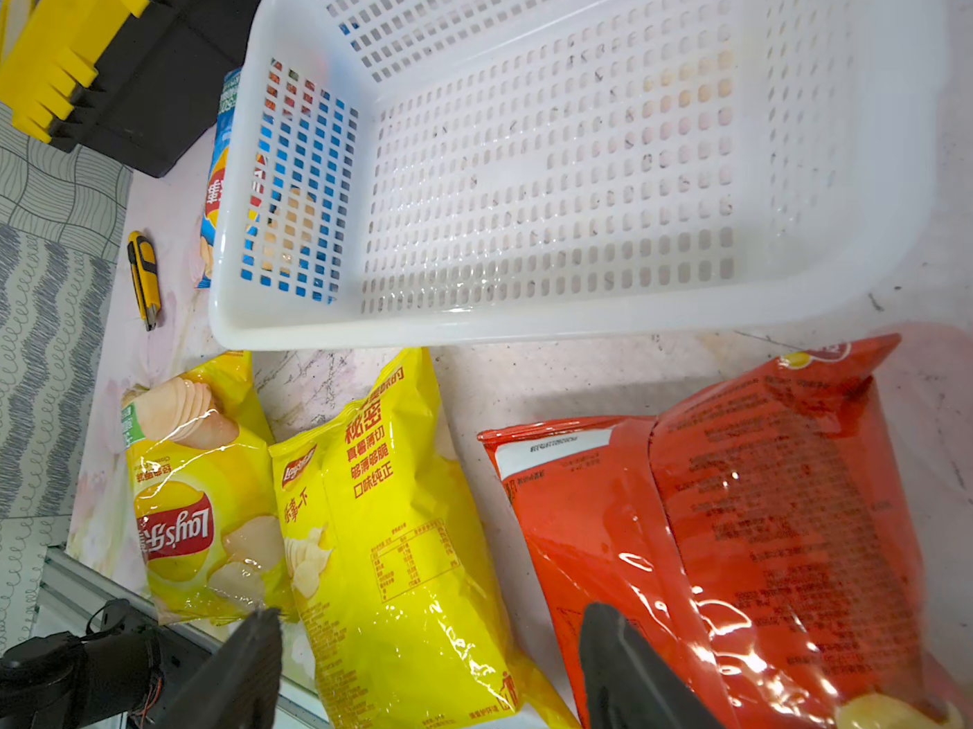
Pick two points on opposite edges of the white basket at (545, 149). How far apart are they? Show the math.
Real size ~ 35.8 cm
Opposite edges: (228, 155), (935, 155)
Size in the image = 935 - 228 = 707 px
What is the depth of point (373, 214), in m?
0.392
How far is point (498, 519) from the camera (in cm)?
29.2
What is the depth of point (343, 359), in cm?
39.0
